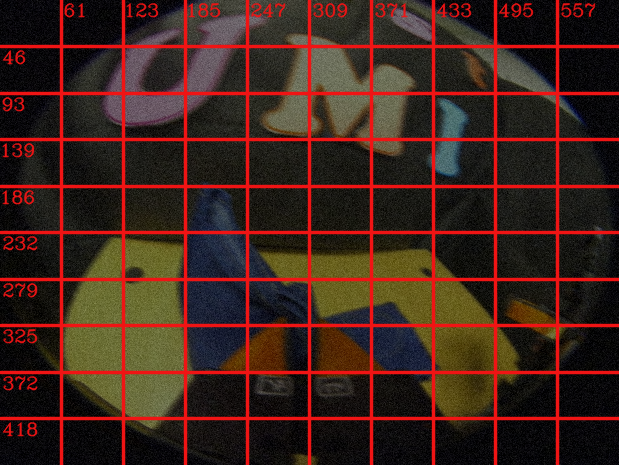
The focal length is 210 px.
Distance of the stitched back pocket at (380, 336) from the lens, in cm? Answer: 33.2 cm.
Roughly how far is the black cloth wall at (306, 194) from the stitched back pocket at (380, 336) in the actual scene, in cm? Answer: 37.4 cm.
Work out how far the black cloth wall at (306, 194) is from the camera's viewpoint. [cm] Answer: 45.7 cm.
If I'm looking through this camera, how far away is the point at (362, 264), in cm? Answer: 57.4 cm.
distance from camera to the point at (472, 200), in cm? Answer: 67.5 cm.
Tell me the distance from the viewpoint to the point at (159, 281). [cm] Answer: 34.6 cm.
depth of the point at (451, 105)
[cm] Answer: 38.9 cm.
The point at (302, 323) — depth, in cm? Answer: 12.8 cm.
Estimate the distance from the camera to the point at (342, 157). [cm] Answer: 42.5 cm.
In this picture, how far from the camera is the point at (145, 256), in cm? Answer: 38.4 cm.
